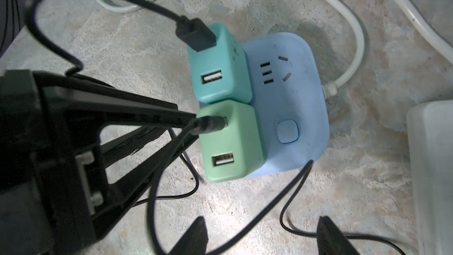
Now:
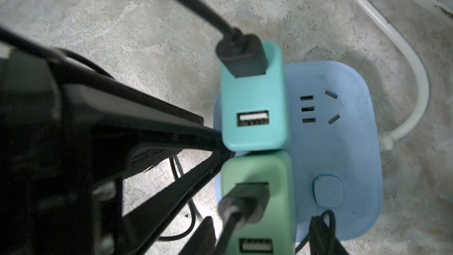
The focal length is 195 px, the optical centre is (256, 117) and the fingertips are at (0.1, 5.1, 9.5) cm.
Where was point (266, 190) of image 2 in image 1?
[223, 119]
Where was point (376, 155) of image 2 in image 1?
[321, 98]
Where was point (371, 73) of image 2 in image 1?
[321, 37]
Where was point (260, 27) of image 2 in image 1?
[229, 16]
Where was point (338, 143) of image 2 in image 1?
[292, 94]
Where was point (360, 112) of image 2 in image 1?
[305, 67]
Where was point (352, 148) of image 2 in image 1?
[302, 96]
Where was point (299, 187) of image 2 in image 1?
[266, 132]
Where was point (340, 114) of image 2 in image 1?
[291, 72]
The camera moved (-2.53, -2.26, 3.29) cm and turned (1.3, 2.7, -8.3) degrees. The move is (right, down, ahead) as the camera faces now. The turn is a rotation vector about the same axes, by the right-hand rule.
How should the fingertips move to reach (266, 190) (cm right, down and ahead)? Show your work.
Match in image 1: (223, 119)
Lens distortion: small
Without the rotation = (223, 119) rotated by (-1.3, -2.7, 8.3) degrees = (213, 118)
Parallax in y = 118 − 190 = -72 px
Pixels from centre = 118 − 117 = 1 px
Depth = (focal length × move down − pixels from centre × move ahead) / parallax = (195 × (-2.26) − 1 × 3.29) / (-72) = (-440.7 − 3.29) / (-72) = -443.99 / (-72) = 6.2 cm
Right of the camera = (x − centre x) × depth / focal length = (266 − 256) × 6.2 / 195 = 0.3 cm
Down from the camera = (y − centre y) × depth / focal length = (190 − 117) × 6.2 / 195 = 2.3 cm
From the fingertips = (right, down, depth) − fingertips = (0.3, 2.3, 6.2) − (0.1, 5.1, 9.5) = (0.2, -2.8, -3.3) cm
If I closed now, would that point be between the fingertips? no
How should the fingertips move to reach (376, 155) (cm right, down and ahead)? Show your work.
Match in image 1: (321, 98)
Lens distortion: small
Without the rotation = (321, 98) rotated by (-1.3, -2.7, 8.3) degrees = (313, 111)
Parallax in x = 313 − 376 = -63 px
Pixels from centre = 313 − 256 = 57 px
Depth = (focal length × move right − pixels from centre × move ahead) / parallax = (195 × (-2.53) − 57 × 3.29) / (-63) = (-493.35 − 187.53) / (-63) = -680.88 / (-63) = 10.8 cm
Right of the camera ≈ 6.6 cm
Down from the camera ≈ 1.9 cm
From the fingertips = (right, down, depth) − fingertips = (6.6, 1.9, 10.8) − (0.1, 5.1, 9.5) = (6.5, -3.2, 1.3) cm
If I closed now, would that point be between the fingertips? no
